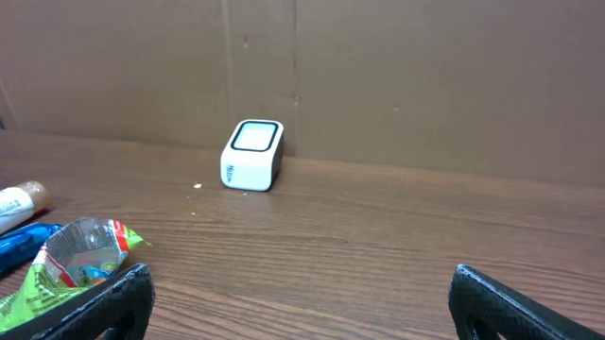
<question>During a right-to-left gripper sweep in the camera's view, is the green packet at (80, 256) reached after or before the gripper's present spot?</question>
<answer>after</answer>
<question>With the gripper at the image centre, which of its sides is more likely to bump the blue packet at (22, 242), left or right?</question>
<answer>left</answer>
